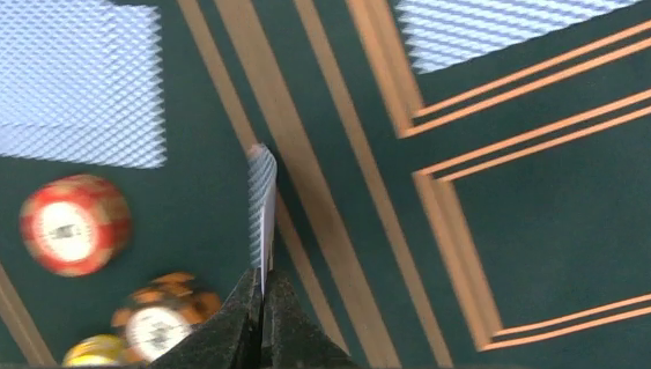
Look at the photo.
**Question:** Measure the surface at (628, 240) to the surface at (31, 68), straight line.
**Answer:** 0.240 m

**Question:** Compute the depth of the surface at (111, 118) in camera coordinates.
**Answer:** 0.203 m

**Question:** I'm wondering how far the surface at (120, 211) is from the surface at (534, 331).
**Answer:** 0.175 m

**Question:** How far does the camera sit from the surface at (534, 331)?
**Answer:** 0.197 m

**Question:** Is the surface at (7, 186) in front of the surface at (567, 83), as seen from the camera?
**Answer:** no

